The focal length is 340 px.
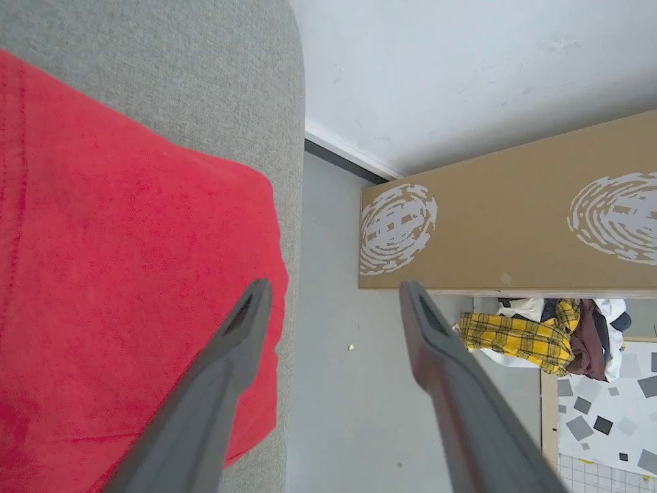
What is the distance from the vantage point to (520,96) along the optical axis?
510 millimetres

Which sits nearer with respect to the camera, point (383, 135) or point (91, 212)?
point (91, 212)

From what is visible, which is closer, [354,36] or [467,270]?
[354,36]

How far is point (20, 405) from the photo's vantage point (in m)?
0.10

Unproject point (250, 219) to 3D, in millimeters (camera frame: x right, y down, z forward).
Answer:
(-40, -14, 173)

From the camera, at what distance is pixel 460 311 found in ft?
3.35

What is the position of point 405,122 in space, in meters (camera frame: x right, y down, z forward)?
(0.138, -0.222, 0.600)

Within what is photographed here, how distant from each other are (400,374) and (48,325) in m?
0.80

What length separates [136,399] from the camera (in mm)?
130

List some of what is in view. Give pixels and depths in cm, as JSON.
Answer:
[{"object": "garment", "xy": [78, 274], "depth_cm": 11.9}, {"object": "long brown cardboard box", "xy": [558, 225], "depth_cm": 49.9}, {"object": "grey floor", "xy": [331, 383], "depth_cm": 68.0}]

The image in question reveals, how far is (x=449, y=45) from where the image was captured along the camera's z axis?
0.42 meters

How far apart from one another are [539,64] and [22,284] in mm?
575

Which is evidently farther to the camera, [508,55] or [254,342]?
[508,55]

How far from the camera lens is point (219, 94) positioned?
8.14 inches

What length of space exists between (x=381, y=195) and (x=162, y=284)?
0.65 meters

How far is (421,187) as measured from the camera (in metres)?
0.68

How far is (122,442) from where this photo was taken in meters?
0.13

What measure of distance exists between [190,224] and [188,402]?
0.318ft
